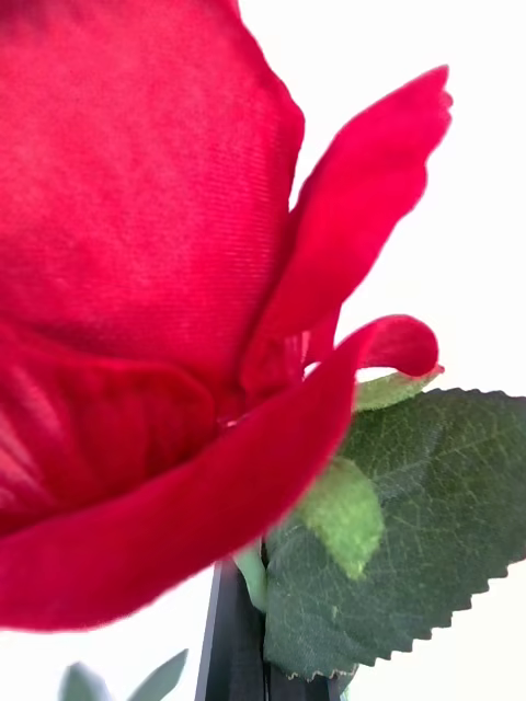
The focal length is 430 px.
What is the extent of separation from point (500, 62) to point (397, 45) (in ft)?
0.241

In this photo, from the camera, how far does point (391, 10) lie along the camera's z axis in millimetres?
295

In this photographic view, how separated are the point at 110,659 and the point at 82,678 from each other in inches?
0.83

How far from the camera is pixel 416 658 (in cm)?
36.6

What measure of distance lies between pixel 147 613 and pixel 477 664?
0.291 meters

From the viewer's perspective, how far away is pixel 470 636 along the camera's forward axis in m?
0.369

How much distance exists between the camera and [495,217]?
30.3 cm

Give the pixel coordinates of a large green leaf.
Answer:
(426, 515)

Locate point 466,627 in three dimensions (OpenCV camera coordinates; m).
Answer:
(0.180, 0.238, 0.367)

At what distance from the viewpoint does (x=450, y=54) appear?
11.79 inches

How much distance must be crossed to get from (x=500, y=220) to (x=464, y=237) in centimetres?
2.8

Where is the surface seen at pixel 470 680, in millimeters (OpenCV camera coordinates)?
(188, 290, 376)

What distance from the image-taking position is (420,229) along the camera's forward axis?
0.306 meters

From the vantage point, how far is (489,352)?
1.022ft

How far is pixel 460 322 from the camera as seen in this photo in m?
0.312
